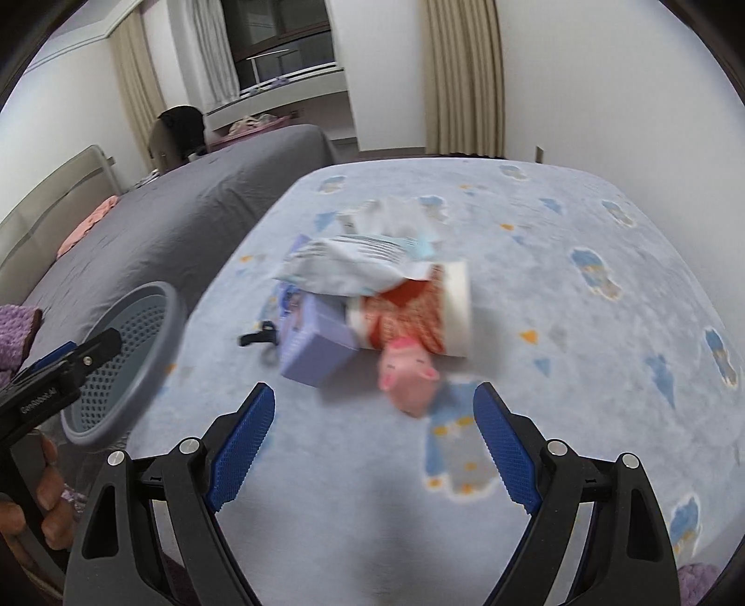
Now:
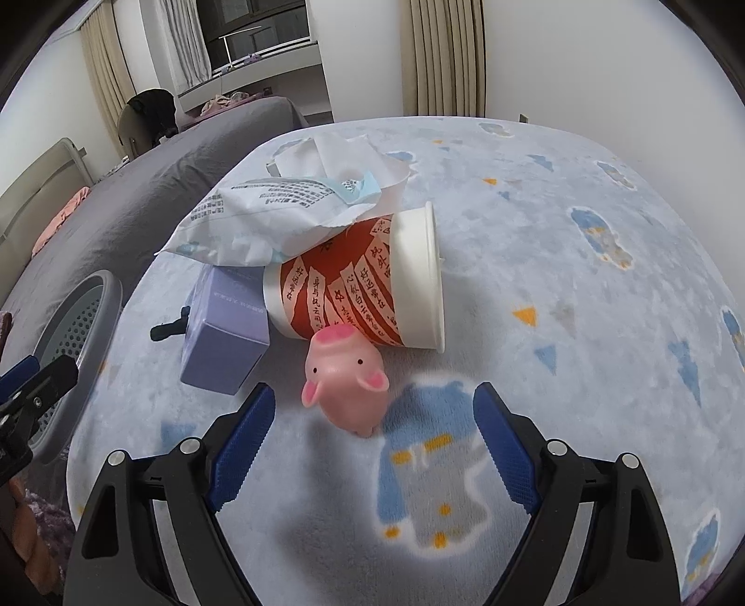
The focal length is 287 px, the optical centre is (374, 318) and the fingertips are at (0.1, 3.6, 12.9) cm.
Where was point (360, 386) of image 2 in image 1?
[420, 377]
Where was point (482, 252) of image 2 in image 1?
[499, 289]
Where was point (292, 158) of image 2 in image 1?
[364, 216]
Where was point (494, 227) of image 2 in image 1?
[509, 268]
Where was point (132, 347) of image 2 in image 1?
[205, 352]
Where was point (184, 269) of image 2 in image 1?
[251, 289]
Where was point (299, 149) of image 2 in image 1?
[368, 208]
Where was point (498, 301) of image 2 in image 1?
[509, 326]
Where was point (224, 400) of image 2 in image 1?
[306, 392]
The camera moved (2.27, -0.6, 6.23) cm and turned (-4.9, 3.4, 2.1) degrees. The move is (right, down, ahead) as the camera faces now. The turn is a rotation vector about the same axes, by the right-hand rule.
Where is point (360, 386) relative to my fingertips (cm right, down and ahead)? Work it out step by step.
Same point in image 1: (420, 377)
Lens distortion: small
Without the rotation = (420, 377) rotated by (4.9, -3.4, -2.1) degrees = (404, 350)
Shift in x = 404 - 360 = 44 px
Pixels from centre = 404 - 374 = 30 px
Depth = (focal length * move right - pixels from centre * move ahead) / shift = (287 * 2.27 - 30 * 6.23) / 44 = (651.49 - 186.9) / 44 = 464.59 / 44 = 10.6 cm
Right of the camera = (x - centre x) * depth / focal length = (360 - 374) * 10.6 / 287 = -0.5 cm
Down from the camera = (y - centre y) * depth / focal length = (386 - 318) * 10.6 / 287 = 2.5 cm
From the fingertips = (right, down, depth) - fingertips = (-0.5, 2.5, 10.6) - (0.1, 3.6, 12.9) = (-0.6, -1.1, -2.3) cm
Between the fingers? maybe
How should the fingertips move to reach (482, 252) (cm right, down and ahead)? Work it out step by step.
Same point in image 1: (499, 289)
Lens distortion: small
Without the rotation = (499, 289) rotated by (4.9, -3.4, -2.1) degrees = (479, 261)
Shift in y = 261 - 252 = 9 px, too small to triangulate
Depth by eye ~ 19.1 cm
Right of the camera ~ 7.8 cm
Down from the camera ~ -4.7 cm
From the fingertips = (right, down, depth) - fingertips = (7.8, -4.7, 19.1) - (0.1, 3.6, 12.9) = (7.7, -8.3, 6.2) cm
Between the fingers? no
